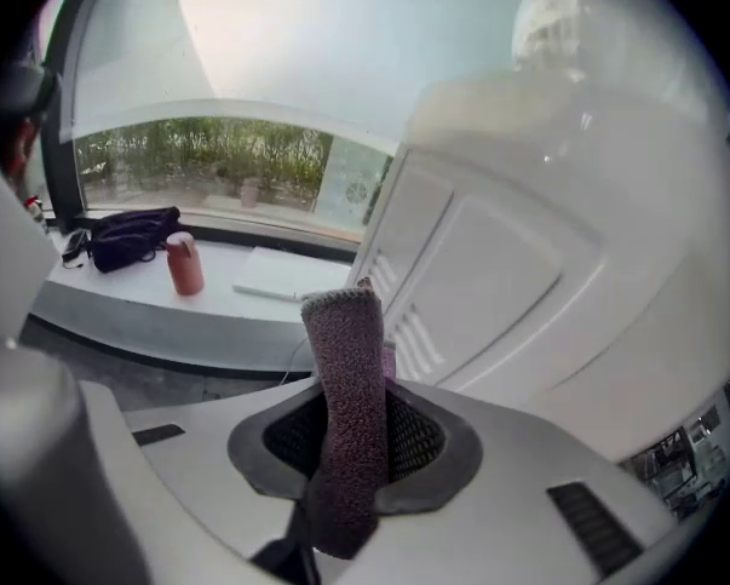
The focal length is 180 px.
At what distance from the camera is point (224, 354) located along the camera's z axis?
44.7cm

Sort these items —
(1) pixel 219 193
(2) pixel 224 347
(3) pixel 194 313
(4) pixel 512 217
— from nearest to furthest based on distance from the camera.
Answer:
(4) pixel 512 217, (3) pixel 194 313, (2) pixel 224 347, (1) pixel 219 193

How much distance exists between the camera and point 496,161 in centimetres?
8.1

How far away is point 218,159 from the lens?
41.5 centimetres

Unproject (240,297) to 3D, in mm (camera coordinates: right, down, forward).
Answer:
(-308, 13, 400)

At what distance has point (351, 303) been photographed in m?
0.085

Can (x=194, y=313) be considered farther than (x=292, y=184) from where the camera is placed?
No

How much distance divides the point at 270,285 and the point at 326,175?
1.409ft

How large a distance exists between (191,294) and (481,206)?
548mm

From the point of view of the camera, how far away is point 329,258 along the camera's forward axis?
0.643 metres

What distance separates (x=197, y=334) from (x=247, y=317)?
0.172 metres

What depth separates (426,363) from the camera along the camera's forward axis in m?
0.136

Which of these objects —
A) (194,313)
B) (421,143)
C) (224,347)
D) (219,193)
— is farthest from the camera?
(219,193)

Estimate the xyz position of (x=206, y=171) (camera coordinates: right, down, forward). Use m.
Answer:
(-0.530, -0.408, 0.424)

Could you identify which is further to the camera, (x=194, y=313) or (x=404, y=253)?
(x=194, y=313)

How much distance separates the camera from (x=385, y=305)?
19.1cm

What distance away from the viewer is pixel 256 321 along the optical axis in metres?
0.388

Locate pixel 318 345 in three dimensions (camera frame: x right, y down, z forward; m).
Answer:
(-0.021, 0.025, 0.083)

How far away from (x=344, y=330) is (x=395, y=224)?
0.134m

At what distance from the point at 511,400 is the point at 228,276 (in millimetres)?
577

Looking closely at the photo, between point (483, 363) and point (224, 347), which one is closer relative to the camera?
point (483, 363)

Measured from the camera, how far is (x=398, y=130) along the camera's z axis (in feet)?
1.520

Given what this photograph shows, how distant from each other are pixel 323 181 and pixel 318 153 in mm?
99
